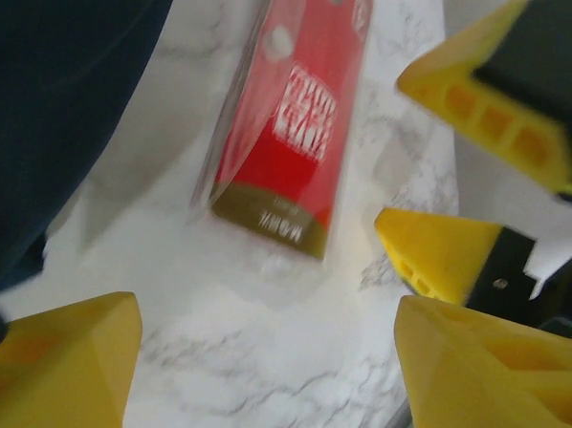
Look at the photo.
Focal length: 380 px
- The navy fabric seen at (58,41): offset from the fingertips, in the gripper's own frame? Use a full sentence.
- Go 5.9 cm to the left, 6.0 cm up and 4.1 cm forward.
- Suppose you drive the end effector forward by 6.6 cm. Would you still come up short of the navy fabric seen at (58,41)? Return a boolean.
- False
